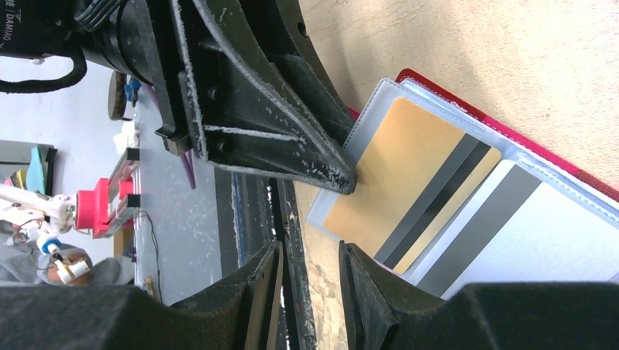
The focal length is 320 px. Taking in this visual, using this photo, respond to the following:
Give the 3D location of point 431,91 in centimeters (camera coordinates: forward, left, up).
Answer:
(14.1, -5.2, 3.9)

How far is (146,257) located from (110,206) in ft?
1.074

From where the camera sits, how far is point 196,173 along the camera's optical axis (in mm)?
434

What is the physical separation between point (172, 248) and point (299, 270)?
0.324 metres

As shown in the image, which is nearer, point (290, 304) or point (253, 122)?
point (253, 122)

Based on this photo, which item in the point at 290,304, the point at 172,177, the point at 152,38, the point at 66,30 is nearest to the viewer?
the point at 152,38

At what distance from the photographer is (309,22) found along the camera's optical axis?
0.877ft

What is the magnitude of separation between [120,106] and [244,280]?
7.714 ft

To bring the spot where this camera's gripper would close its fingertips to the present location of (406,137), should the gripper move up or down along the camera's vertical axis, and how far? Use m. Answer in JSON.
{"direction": "up", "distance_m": 0.045}

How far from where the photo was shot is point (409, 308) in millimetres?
65

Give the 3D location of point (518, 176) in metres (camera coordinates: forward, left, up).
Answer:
(0.129, -0.084, 0.001)

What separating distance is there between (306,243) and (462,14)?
18.8 cm

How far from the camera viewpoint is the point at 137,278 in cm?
67.9

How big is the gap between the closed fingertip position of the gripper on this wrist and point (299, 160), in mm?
39

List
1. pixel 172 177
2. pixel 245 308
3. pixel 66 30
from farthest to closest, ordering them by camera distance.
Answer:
pixel 172 177, pixel 66 30, pixel 245 308

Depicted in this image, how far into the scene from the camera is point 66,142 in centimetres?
225.3

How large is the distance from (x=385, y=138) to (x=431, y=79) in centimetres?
5.7

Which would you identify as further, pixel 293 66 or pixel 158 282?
pixel 158 282

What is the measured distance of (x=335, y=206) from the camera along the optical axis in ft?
0.577

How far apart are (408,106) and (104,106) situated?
287.1cm

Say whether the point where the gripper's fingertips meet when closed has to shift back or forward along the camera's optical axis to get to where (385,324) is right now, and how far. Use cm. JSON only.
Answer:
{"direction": "back", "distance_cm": 8.4}

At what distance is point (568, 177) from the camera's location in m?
0.123

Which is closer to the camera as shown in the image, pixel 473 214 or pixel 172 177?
pixel 473 214

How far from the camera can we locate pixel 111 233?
938 millimetres

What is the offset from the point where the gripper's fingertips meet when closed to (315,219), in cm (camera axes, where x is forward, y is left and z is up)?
(3.7, -0.2, 0.3)

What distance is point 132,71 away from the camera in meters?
0.177

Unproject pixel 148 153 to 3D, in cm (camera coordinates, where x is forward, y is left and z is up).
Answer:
(65.6, 34.8, 5.4)
